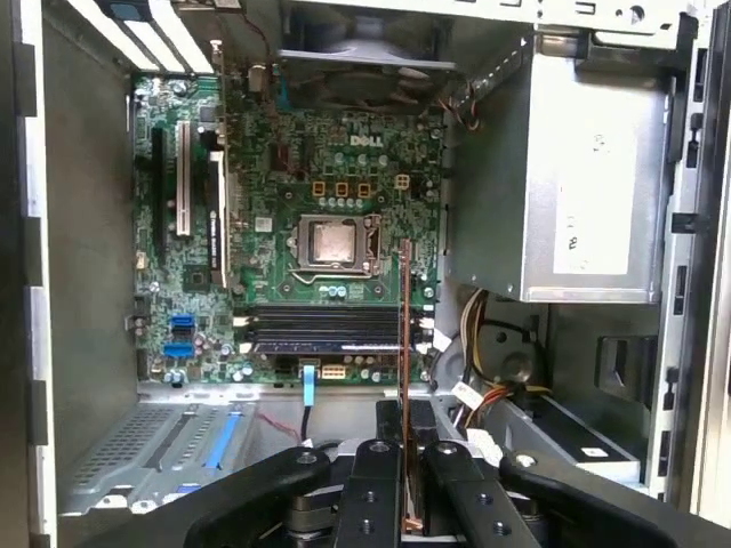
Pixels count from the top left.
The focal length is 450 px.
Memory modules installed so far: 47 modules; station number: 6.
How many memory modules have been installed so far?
So far, 47 modules have been installed.
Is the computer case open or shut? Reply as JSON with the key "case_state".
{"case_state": "open"}
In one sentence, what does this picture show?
It shows a robotic or hand-held gripper holding a thin piece over the inside of a desktop computer.
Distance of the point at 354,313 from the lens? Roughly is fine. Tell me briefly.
I'd estimate 37 cm.
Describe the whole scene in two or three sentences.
The camera looks into an open desktop computer case with a green circuit board, a fan at the top and a silver metal box on the right. Black gripper fingers reach in from the bottom edge, with a thin, upright reddish-brown piece between them. Bundles of coloured cables run through the lower right part of the case.
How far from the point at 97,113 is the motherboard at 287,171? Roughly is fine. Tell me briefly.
Approximately 14 cm.
